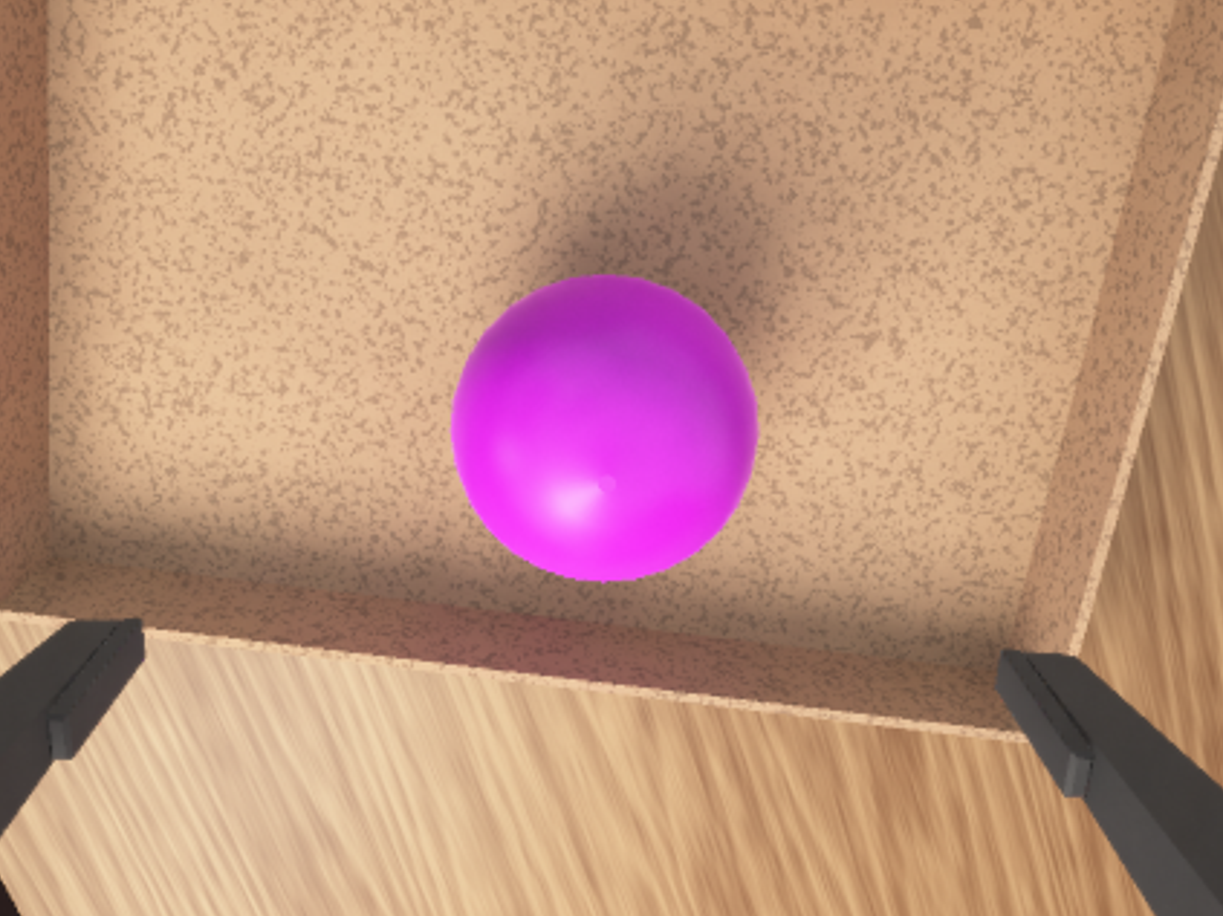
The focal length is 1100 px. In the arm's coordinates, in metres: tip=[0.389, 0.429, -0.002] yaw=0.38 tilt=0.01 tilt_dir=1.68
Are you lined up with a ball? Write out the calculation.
Ball: at (605, 429)
Spot straight below the gripper: (574, 405)
Error right in the image: about 0.005 m
Error up in the image: about -0.003 m
Image right, in the arm's axes = (cos(yaw), sin(yaw)) = (cos(0.38), sin(0.38)) = (0.929, 0.371)
Image up, in the arm's axes = (-sin(yaw), cos(yaw)) = (-0.371, 0.929)
Move = error right * image right + error up * image up = 0.005 * (0.929, 0.371) + (-0.003) * (-0.371, 0.929) = (0.006, -0.001) m
Goal = tip + move = (0.389, 0.429) + (0.006, -0.001) = (0.395, 0.428) m
Length of the move = sqrt(0.006^2 + (-0.001)^2) = 0.006 m
Lined up (within 0.02 m)? 0.006 < 0.02, so yes
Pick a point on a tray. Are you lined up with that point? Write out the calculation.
Tray: at (501, 125)
Spot straight below the gripper: (574, 405)
Error right in the image: about -0.020 m
Error up in the image: about 0.048 m
Image right, in the arm's axes = (cos(yaw), sin(yaw)) = (cos(0.38), sin(0.38)) = (0.929, 0.371)
Image up, in the arm's axes = (-sin(yaw), cos(yaw)) = (-0.371, 0.929)
Move = error right * image right + error up * image up = -0.020 * (0.929, 0.371) + 0.048 * (-0.371, 0.929) = (-0.036, 0.037) m
Goal = tip + move = (0.389, 0.429) + (-0.036, 0.037) = (0.353, 0.466) m
Length of the move = sqrt((-0.036)^2 + 0.037^2) = 0.052 m
Lined up (within 0.02 m)? 0.052 >= 0.02, so no
